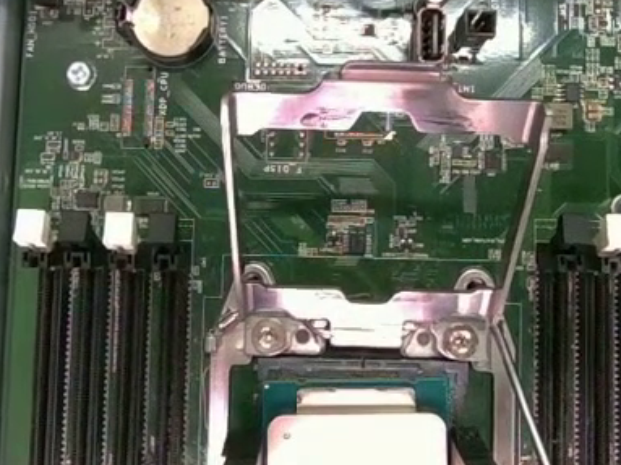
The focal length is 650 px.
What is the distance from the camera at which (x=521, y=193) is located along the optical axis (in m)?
0.16

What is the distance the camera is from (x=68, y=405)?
163mm

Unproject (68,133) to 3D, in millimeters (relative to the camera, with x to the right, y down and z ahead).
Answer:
(-63, -26, 166)

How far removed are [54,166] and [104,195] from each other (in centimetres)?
1.5

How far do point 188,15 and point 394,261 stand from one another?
0.08 meters

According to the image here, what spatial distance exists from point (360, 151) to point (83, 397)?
0.303ft

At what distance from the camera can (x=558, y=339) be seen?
160 mm

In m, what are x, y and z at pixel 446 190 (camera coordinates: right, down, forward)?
(0.035, -0.011, 0.164)

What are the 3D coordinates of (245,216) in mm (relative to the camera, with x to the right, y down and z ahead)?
(-16, -4, 164)

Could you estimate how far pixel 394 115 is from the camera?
162mm

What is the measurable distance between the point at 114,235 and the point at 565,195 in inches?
4.38

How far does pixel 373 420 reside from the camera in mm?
152

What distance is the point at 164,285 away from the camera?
162mm

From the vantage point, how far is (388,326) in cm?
16.1

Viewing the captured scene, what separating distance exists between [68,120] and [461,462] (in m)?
0.13

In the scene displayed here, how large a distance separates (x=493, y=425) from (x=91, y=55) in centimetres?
13.9

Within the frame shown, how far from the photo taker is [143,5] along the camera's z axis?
0.525ft

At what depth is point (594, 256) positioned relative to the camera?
0.498ft
